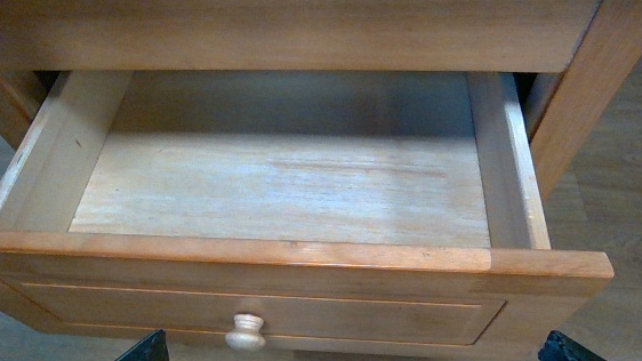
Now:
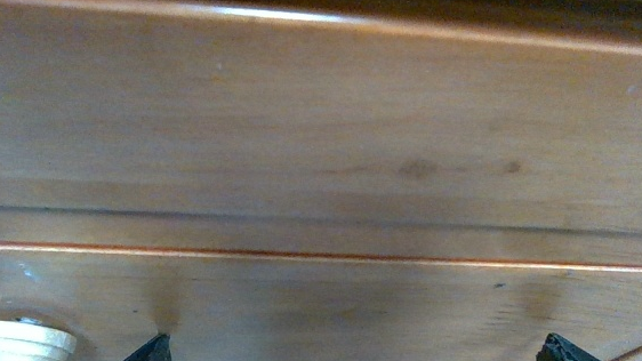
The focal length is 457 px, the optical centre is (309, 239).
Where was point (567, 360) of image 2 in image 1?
on the gripper
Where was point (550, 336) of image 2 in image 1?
on the gripper
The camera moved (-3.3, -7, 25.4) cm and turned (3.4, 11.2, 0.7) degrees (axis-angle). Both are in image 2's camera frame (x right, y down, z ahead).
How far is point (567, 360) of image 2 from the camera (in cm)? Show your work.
Same point in image 1: it moves with the camera, so can't triangulate
Depth: about 8.9 cm
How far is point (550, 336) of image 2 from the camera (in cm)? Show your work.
Same point in image 1: it moves with the camera, so can't triangulate
Depth: about 9.5 cm
